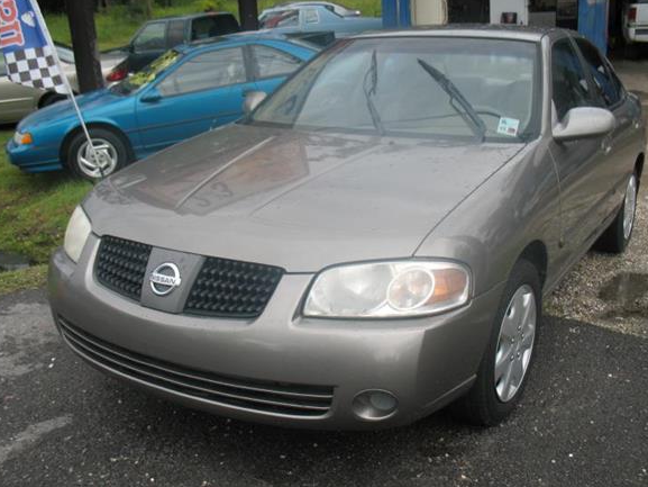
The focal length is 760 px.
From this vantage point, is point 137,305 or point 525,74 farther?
point 525,74

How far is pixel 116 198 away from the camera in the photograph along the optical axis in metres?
3.24

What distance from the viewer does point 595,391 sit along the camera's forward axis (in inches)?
132

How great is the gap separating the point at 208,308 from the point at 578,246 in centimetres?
215

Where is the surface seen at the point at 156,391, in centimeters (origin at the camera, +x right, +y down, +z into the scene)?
(-61, 54, 279)

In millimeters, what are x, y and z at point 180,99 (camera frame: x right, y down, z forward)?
(-1574, -1574, 8337)

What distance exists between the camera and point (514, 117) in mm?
3561

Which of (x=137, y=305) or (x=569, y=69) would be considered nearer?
(x=137, y=305)

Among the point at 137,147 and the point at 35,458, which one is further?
the point at 137,147

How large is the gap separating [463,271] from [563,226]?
114 centimetres

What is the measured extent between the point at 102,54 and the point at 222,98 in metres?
8.74

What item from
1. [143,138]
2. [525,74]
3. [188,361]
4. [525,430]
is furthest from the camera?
[143,138]

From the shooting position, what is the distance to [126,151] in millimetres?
8362

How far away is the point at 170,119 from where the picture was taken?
8306 mm

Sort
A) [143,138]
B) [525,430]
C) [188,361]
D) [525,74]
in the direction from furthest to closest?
[143,138] > [525,74] > [525,430] > [188,361]

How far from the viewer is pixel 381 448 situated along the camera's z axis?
3.01m

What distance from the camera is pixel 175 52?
885 centimetres

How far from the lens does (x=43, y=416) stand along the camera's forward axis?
3.39 meters

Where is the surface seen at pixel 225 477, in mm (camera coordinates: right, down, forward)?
(-370, 875, 2847)

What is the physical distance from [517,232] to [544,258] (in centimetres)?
50

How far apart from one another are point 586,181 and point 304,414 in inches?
81.2

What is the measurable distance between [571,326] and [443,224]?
169 centimetres

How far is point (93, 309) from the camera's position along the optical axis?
288 centimetres
